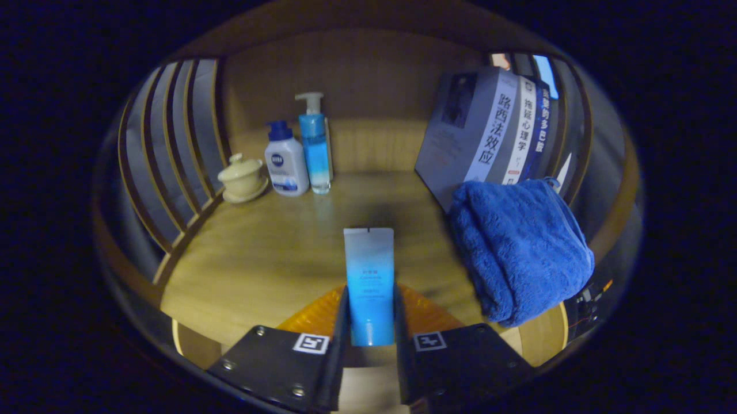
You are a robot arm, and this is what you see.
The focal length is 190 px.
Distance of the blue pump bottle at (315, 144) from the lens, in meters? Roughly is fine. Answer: 0.24 m, roughly.
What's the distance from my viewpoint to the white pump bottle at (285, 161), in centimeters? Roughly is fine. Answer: Close to 24 cm.
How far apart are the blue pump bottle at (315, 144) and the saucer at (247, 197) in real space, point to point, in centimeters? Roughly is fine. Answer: 15 cm or so.
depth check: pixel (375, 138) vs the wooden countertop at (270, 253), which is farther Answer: My answer is pixel (375, 138).
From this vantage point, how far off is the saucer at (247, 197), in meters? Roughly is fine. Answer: 0.26 m.
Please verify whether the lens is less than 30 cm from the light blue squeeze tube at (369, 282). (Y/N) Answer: Y
